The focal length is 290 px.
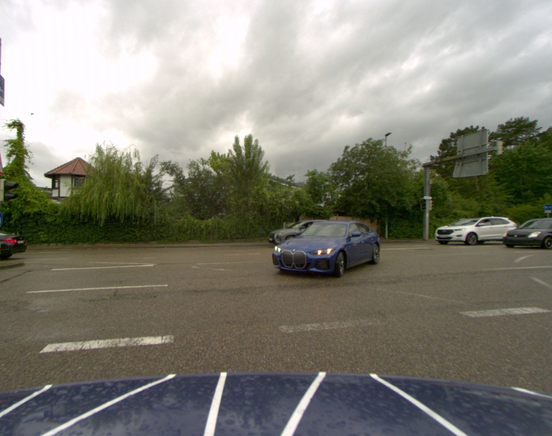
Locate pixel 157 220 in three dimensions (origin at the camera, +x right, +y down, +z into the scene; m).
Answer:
(-8.87, 0.19, 20.50)

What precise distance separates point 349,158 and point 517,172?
46322 mm

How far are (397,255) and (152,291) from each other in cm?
1008

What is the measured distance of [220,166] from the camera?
75.0ft

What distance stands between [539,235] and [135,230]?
2315 cm

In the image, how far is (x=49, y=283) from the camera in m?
6.79

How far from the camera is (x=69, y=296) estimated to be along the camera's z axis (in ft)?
18.5

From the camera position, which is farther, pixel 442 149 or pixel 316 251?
pixel 442 149

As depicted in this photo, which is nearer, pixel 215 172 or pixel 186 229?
pixel 186 229

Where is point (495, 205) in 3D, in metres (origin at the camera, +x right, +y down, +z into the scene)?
(25.92, -1.42, 41.08)

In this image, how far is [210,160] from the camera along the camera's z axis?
83.8ft

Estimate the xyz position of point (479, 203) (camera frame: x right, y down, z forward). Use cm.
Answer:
(2121, -145, 3598)

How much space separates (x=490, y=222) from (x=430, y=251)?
802cm

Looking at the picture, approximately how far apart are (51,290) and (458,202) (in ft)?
121

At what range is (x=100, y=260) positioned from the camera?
11.8m

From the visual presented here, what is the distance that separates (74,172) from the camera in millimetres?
23438

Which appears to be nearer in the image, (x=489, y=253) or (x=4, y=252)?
(x=4, y=252)

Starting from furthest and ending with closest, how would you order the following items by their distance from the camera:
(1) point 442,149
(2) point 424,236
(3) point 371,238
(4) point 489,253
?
(1) point 442,149 > (2) point 424,236 > (4) point 489,253 > (3) point 371,238

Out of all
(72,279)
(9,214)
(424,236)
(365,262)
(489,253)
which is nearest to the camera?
(72,279)

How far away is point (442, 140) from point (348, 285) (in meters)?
46.0

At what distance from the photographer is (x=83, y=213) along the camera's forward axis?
1808cm

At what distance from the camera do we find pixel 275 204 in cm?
2200

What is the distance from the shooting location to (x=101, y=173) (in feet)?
61.5
